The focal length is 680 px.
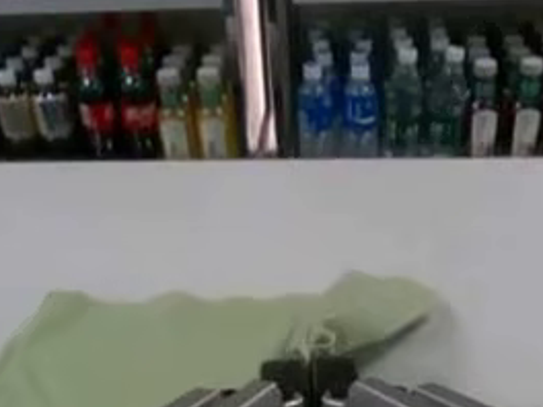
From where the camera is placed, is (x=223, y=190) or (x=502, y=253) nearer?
(x=502, y=253)

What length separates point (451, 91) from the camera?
46.57 inches

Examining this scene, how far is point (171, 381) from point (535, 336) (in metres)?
0.141

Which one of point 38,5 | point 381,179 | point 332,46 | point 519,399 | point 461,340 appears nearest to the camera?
point 519,399

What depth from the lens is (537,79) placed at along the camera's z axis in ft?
3.832

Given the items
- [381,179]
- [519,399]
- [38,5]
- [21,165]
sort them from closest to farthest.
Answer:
[519,399] < [381,179] < [21,165] < [38,5]

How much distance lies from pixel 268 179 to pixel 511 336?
0.534 ft

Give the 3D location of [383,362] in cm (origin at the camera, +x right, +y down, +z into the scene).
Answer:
(4.2, 6.0, 25.0)

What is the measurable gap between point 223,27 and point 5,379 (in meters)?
1.202

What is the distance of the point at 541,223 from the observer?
0.313 m

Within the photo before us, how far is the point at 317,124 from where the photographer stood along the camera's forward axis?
4.078 ft

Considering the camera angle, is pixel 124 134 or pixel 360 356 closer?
pixel 360 356

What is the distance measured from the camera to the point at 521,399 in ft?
0.719

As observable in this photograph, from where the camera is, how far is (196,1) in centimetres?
115.6

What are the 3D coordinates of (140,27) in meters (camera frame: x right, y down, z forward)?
(-0.247, -0.334, 1.369)

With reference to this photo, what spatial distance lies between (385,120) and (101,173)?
918 mm

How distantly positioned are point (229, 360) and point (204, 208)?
0.098m

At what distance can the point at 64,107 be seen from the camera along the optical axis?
1.277 m

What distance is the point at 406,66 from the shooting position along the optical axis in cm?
118.4

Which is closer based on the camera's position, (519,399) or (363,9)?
(519,399)

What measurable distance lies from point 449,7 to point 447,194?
1.138 meters

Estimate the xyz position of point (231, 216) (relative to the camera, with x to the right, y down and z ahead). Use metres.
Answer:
(-0.019, 0.007, 0.337)

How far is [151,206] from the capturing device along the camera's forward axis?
35.1 cm
